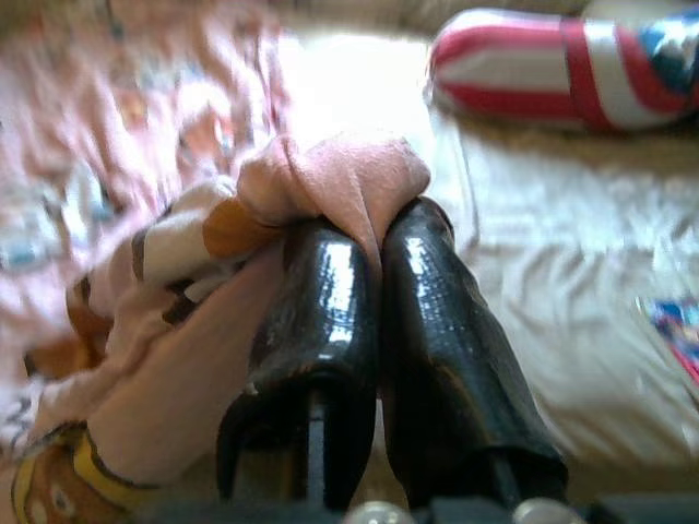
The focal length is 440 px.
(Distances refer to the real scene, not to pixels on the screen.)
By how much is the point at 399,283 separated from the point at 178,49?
1.26 m

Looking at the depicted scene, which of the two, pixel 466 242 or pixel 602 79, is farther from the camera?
pixel 602 79

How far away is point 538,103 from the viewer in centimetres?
84.7

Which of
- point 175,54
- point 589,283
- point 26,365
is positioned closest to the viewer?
point 26,365

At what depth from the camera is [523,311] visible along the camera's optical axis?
613mm

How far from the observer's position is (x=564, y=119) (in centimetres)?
85.9

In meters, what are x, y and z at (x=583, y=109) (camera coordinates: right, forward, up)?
(0.468, 0.840, 0.291)

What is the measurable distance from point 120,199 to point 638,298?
30.42 inches

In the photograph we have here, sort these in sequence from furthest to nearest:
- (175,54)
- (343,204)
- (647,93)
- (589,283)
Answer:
(175,54), (647,93), (589,283), (343,204)

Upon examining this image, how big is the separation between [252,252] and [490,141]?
2.790 ft

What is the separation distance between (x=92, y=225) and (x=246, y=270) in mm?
588

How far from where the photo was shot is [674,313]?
608mm

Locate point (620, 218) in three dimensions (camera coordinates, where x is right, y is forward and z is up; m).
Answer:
(0.468, 0.727, 0.067)

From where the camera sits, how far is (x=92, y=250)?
576 millimetres

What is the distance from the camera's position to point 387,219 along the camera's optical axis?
2.96 inches

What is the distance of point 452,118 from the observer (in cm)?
90.0

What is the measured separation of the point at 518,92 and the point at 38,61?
1.01 meters

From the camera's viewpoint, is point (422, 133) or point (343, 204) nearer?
point (343, 204)

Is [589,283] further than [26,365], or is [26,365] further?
[589,283]

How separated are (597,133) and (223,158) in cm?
75.4

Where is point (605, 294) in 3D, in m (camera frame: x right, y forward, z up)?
(0.391, 0.644, -0.053)

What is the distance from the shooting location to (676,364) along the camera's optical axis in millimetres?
571

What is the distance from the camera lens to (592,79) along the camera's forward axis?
0.82m
